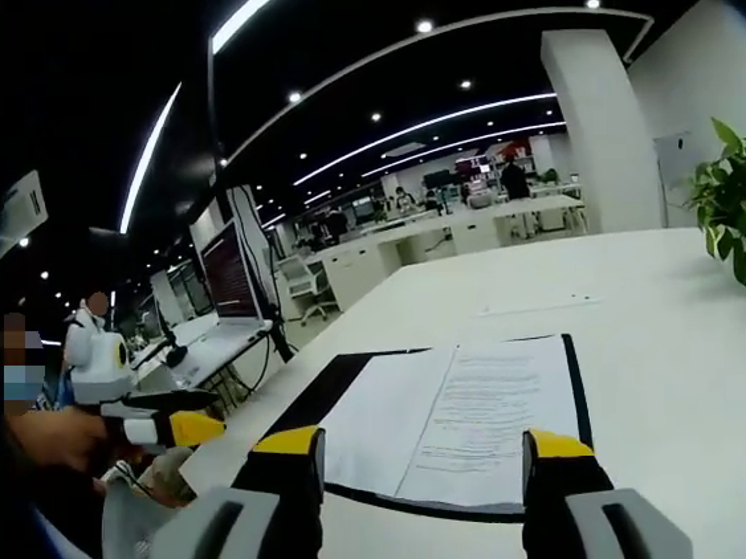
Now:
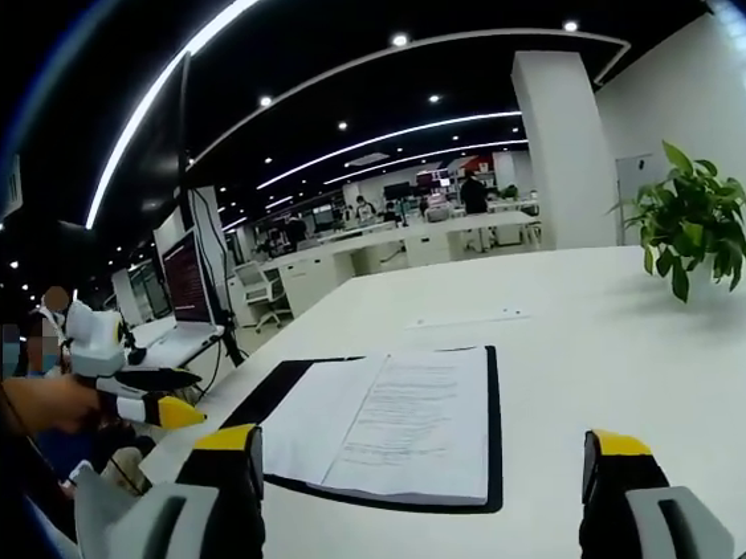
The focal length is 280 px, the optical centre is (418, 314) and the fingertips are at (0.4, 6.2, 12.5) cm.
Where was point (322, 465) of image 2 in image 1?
[395, 473]
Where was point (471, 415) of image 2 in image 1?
[558, 411]
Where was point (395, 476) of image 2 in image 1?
[483, 484]
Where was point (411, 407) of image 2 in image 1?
[491, 403]
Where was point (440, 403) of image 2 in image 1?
[523, 398]
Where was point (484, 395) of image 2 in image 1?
[568, 388]
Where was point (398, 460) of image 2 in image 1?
[484, 465]
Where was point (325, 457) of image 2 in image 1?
[397, 463]
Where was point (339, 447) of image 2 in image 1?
[414, 451]
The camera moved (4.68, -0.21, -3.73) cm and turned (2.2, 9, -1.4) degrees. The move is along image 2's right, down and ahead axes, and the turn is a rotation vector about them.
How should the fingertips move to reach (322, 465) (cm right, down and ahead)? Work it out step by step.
In image 1: (395, 473)
Lens distortion: too large to triangulate
Depth ≈ 29.7 cm
Right of the camera ≈ -11.9 cm
Down from the camera ≈ 18.8 cm
From the fingertips = (right, down, depth) - fingertips = (-11.9, 18.8, 29.7) - (0.4, 6.2, 12.5) = (-12.3, 12.6, 17.2) cm
Would the fingertips close on that exact spot? no
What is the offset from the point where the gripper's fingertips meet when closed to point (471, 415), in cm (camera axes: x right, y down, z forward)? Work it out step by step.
In image 1: (558, 411)
Lens distortion: too large to triangulate
Depth ≈ 33.6 cm
Right of the camera ≈ 6.7 cm
Down from the camera ≈ 12.9 cm
From the fingertips = (right, down, depth) - fingertips = (6.7, 12.9, 33.6) - (0.4, 6.2, 12.5) = (6.3, 6.7, 21.1) cm
Would the fingertips close on that exact spot? no
